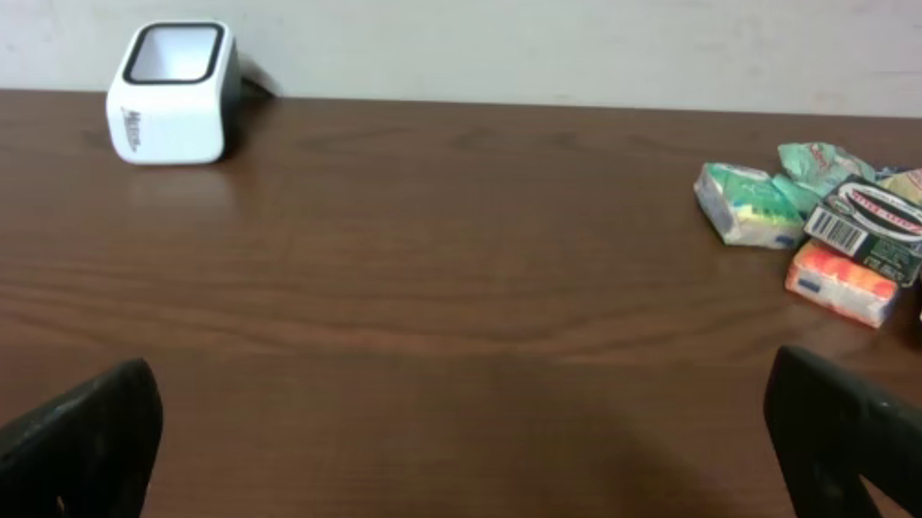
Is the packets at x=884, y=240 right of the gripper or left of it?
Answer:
Right!
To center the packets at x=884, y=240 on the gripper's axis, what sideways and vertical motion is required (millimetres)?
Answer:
It's 252 mm right and 98 mm down in the gripper's frame.
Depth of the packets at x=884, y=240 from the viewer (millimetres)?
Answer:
That's 347 mm.
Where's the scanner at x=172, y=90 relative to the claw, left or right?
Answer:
From what I can see, left.
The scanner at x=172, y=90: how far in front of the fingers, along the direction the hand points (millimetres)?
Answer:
The scanner at x=172, y=90: 382 mm.
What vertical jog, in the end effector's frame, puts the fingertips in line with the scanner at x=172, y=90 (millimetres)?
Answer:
Move 48 mm down.
